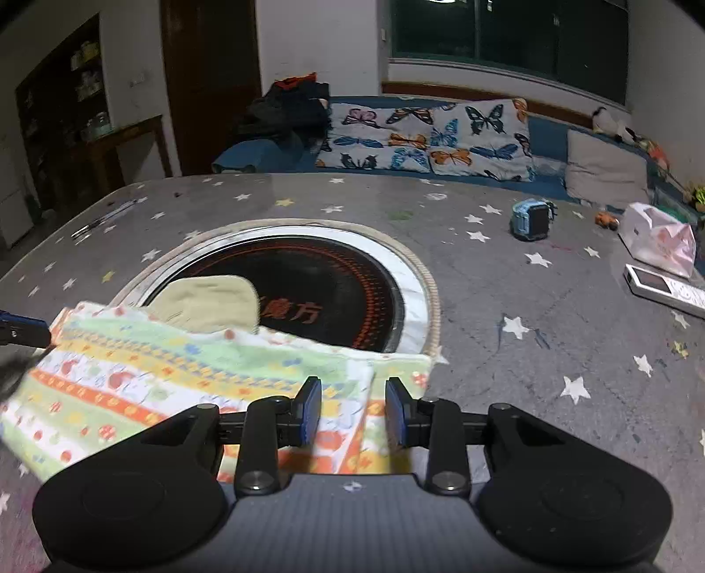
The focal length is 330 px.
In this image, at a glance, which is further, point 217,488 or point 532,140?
point 532,140

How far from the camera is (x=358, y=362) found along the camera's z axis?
7.59 inches

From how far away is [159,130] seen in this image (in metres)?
2.083

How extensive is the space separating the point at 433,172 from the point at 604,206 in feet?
3.268

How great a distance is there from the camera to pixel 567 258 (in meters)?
0.309

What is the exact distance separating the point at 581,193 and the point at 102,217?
204.9 cm

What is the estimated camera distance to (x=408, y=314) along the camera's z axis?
0.819ft

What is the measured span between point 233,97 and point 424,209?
89.13 inches

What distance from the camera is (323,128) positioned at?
5.504ft

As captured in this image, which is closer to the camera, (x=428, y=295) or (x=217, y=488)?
(x=217, y=488)

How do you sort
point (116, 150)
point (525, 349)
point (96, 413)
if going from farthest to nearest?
1. point (116, 150)
2. point (525, 349)
3. point (96, 413)

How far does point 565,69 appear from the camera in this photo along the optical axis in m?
1.718

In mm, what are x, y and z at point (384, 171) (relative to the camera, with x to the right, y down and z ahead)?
(153, -662, 1534)

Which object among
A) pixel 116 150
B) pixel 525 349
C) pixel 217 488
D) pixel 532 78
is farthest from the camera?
pixel 116 150

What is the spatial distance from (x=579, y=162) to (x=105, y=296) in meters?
2.098

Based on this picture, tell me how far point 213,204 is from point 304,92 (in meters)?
1.565

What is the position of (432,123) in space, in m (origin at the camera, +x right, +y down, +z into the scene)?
(0.431, -0.985, 1.559)

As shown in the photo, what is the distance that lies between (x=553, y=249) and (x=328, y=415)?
1.024ft

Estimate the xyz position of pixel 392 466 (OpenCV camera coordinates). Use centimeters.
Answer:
(1.9, 7.9, 14.6)

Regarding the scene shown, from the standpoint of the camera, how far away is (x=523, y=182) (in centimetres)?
151.8

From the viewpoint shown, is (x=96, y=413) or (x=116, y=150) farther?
(x=116, y=150)

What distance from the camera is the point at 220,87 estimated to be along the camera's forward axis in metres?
1.881

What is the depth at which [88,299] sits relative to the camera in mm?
275
